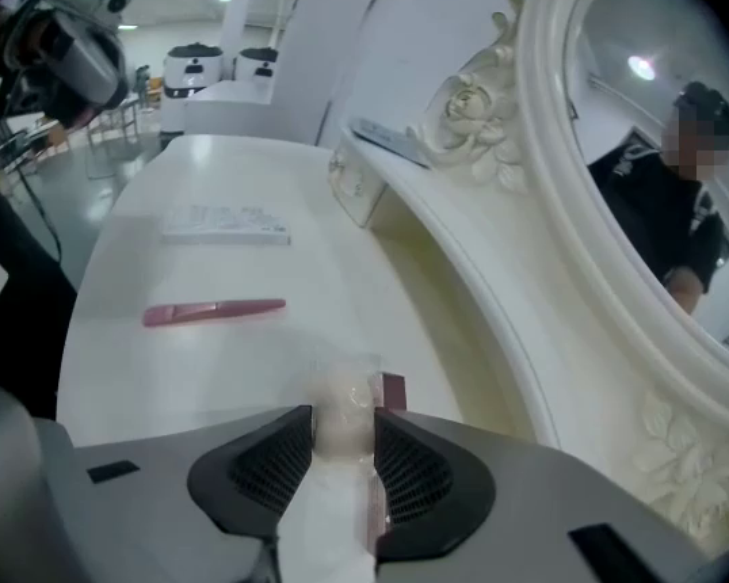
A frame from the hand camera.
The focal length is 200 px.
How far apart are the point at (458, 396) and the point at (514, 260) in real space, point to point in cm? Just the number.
14.9
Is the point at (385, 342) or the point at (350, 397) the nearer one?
point at (350, 397)
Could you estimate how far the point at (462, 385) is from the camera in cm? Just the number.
18.5
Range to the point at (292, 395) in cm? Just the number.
12.4
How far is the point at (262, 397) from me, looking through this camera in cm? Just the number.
11.5
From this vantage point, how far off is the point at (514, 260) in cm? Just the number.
19.1
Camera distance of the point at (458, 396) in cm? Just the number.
17.7
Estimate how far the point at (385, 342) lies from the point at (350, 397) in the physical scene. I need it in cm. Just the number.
7.1
